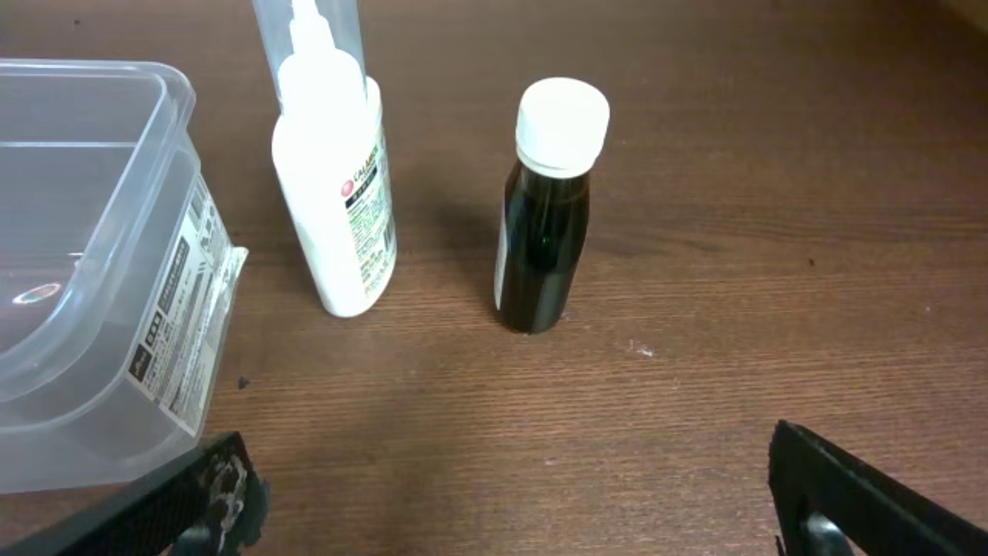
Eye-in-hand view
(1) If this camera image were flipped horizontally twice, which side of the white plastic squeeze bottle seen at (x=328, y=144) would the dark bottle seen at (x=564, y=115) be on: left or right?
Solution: right
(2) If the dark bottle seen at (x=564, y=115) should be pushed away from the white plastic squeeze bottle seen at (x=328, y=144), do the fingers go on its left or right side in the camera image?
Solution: left
